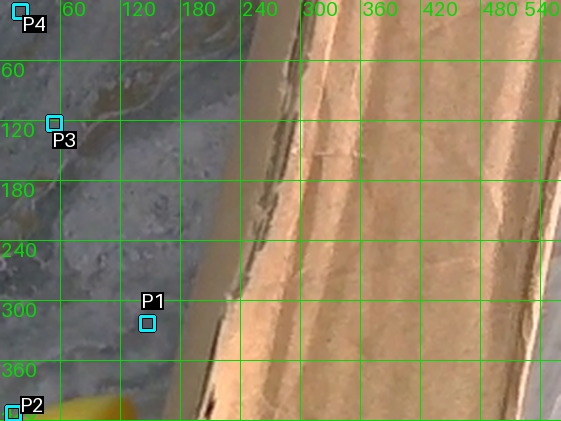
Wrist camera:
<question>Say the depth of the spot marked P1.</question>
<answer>12.5 inches</answer>
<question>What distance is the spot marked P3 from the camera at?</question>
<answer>12.9 inches</answer>
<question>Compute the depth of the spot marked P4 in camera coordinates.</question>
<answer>13.1 inches</answer>
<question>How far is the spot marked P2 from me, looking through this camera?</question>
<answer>13.1 inches</answer>
